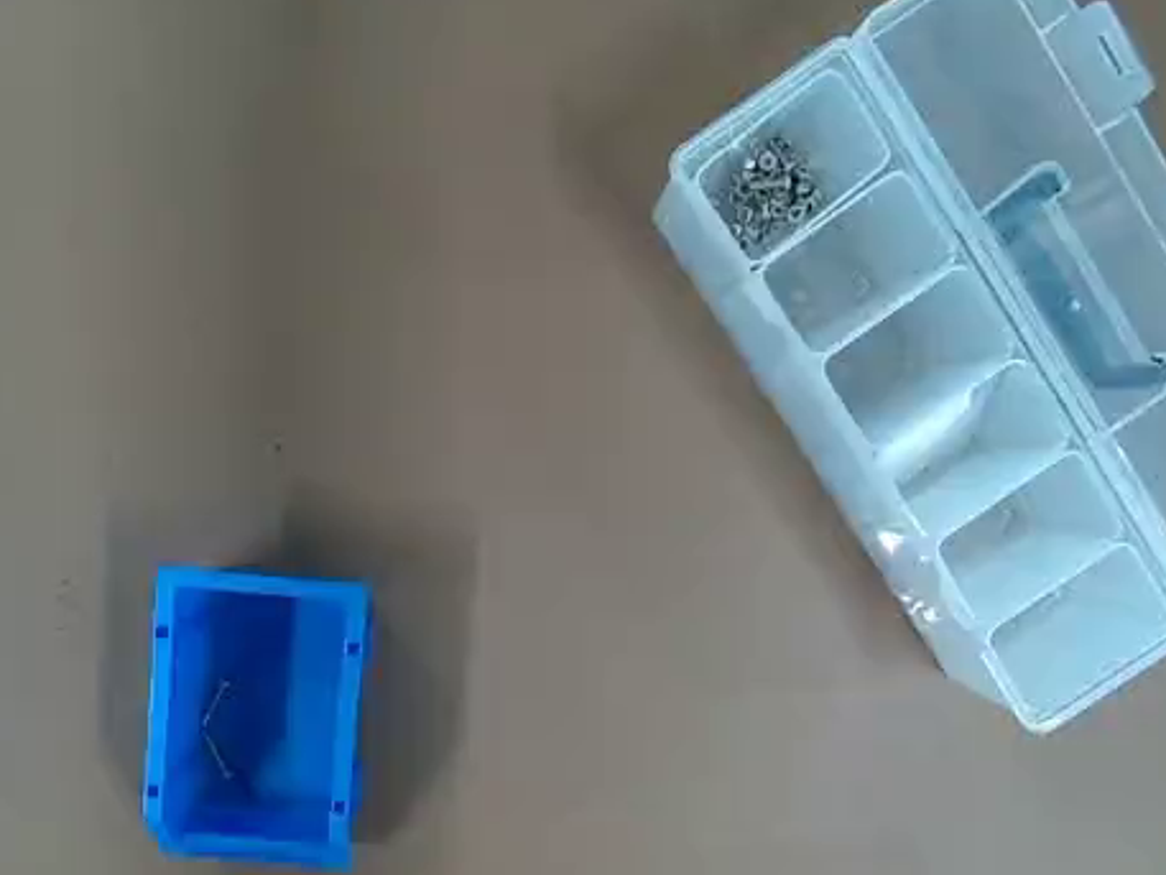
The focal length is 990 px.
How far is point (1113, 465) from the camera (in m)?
0.499
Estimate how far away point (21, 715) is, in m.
0.611
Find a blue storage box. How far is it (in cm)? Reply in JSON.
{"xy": [256, 654], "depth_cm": 60.5}
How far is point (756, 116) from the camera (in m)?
0.485
